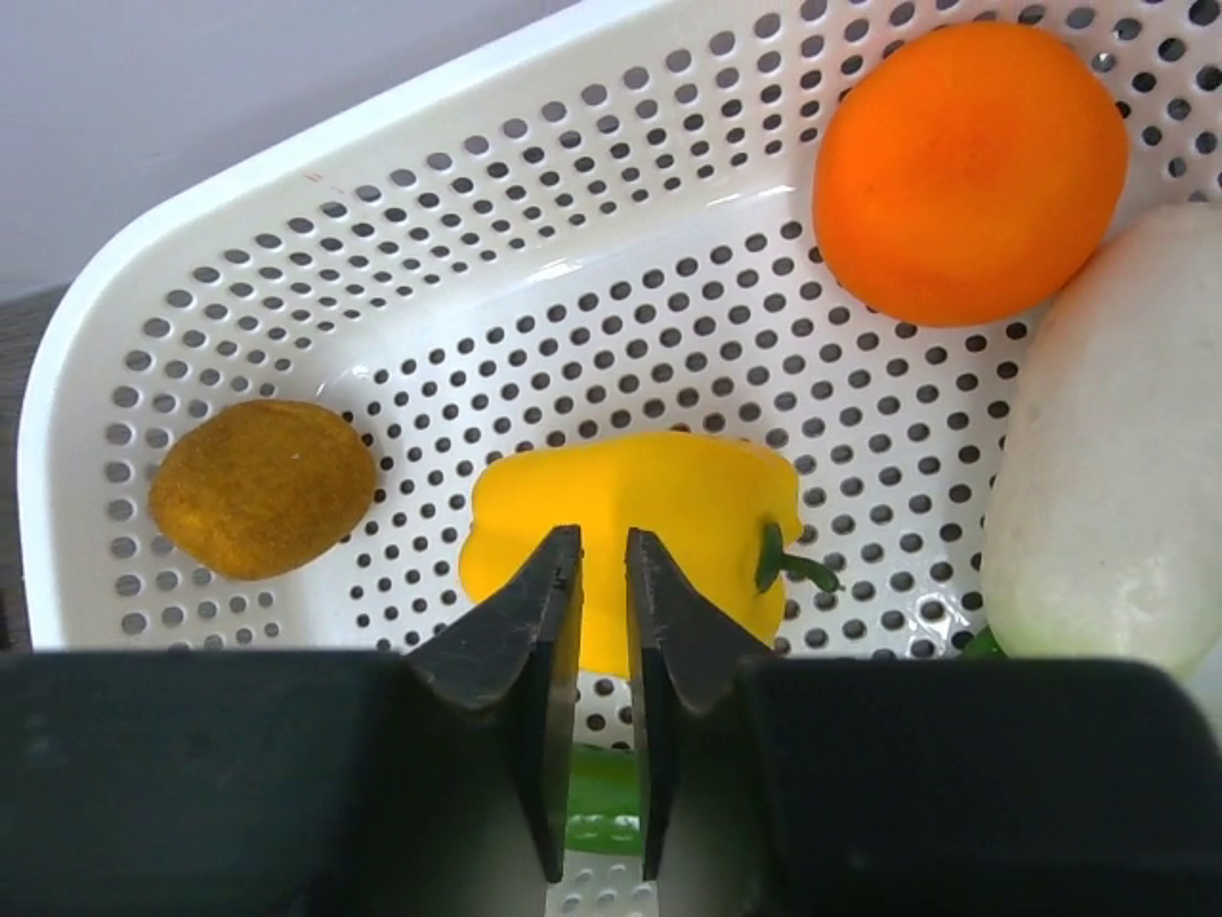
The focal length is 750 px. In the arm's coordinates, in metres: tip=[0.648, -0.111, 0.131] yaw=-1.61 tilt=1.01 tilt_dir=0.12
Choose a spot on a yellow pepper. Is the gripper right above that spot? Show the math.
Yellow pepper: at (718, 497)
Spot straight below the gripper: (682, 548)
Offset right in the image ≈ 0.020 m
Offset up in the image ≈ 0.012 m
Image right, in the arm's axes = (cos(yaw), sin(yaw)) = (cos(-1.61), sin(-1.61)) = (-0.039, -0.999)
Image up, in the arm's axes = (-sin(yaw), cos(yaw)) = (0.999, -0.039)
Move = offset right × image right + offset up × image up = 0.020 × (-0.039, -0.999) + 0.012 × (0.999, -0.039) = (0.011, -0.020) m
New position = tip + move = (0.648, -0.111) + (0.011, -0.020) = (0.659, -0.131) m
Distance to move = √(0.011² + (-0.020)²) = 0.023 m
Lined up (within 0.02 m)? 0.023 ≥ 0.02, so no
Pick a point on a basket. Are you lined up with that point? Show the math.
Basket: at (545, 247)
Spot straight below the gripper: (682, 548)
Offset right in the image ≈ -0.045 m
Offset up in the image ≈ 0.102 m
Image right, in the arm's axes = (cos(yaw), sin(yaw)) = (cos(-1.61), sin(-1.61)) = (-0.039, -0.999)
Image up, in the arm's axes = (-sin(yaw), cos(yaw)) = (0.999, -0.039)
Move = offset right × image right + offset up × image up = -0.045 × (-0.039, -0.999) + 0.102 × (0.999, -0.039) = (0.104, 0.041) m
New position = tip + move = (0.648, -0.111) + (0.104, 0.041) = (0.752, -0.070) m
Distance to move = √(0.104² + 0.041²) = 0.112 m
Lined up (within 0.02 m)? 0.112 ≥ 0.02, so no
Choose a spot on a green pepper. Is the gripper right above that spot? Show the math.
Green pepper: at (604, 788)
Spot straight below the gripper: (682, 548)
Offset right in the image ≈ -0.019 m
Offset up in the image ≈ -0.071 m
Image right, in the arm's axes = (cos(yaw), sin(yaw)) = (cos(-1.61), sin(-1.61)) = (-0.039, -0.999)
Image up, in the arm's axes = (-sin(yaw), cos(yaw)) = (0.999, -0.039)
Move = offset right × image right + offset up × image up = -0.019 × (-0.039, -0.999) + (-0.071) × (0.999, -0.039) = (-0.070, 0.022) m
New position = tip + move = (0.648, -0.111) + (-0.070, 0.022) = (0.578, -0.089) m
Distance to move = √((-0.070)² + 0.022²) = 0.073 m
Lined up (within 0.02 m)? 0.073 ≥ 0.02, so no
